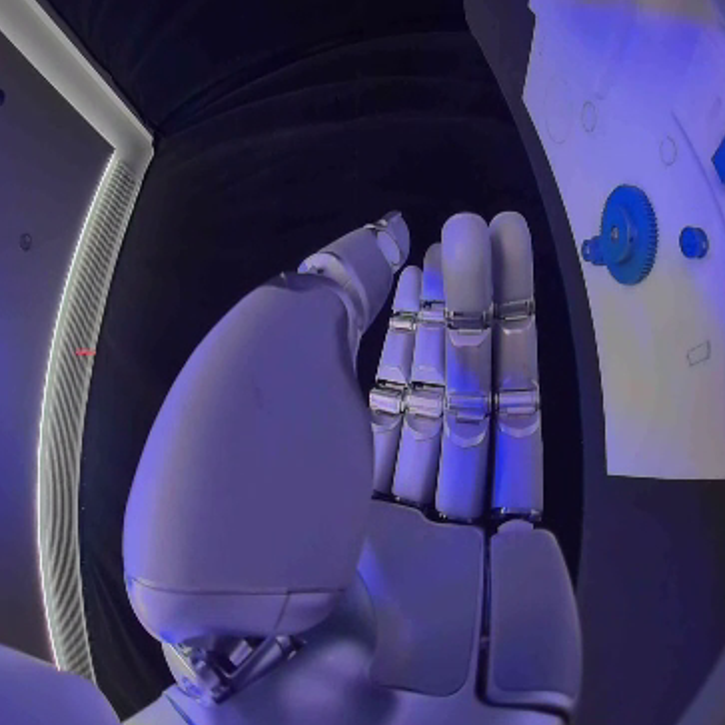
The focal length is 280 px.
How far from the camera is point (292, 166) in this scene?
693 millimetres

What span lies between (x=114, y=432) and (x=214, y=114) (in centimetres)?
115.2

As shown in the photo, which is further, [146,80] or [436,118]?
[146,80]

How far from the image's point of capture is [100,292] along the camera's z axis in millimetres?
865

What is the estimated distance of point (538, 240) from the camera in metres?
0.488

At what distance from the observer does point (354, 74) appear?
0.695m

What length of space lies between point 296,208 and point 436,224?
1.194 feet

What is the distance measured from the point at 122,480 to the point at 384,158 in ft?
3.894

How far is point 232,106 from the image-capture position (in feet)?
2.810

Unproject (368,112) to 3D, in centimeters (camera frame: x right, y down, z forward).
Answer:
(2.8, -57.5, 65.5)

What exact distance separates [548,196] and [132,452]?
1.178 meters

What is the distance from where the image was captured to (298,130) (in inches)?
28.16

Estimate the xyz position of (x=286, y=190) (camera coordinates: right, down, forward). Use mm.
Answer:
(-209, -386, 681)

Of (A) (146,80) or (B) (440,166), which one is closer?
(B) (440,166)

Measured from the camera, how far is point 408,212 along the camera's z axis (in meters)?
0.575

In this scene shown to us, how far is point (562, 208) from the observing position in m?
0.251

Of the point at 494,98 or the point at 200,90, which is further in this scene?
the point at 200,90

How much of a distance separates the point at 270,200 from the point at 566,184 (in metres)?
0.709

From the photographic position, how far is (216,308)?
2.230 feet

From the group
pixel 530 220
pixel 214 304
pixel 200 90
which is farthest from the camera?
pixel 200 90

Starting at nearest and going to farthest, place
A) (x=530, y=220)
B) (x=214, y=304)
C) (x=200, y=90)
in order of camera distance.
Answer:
(x=530, y=220) < (x=214, y=304) < (x=200, y=90)

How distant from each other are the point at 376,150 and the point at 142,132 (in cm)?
145.5

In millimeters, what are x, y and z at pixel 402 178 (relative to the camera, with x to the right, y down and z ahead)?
(101, -352, 593)
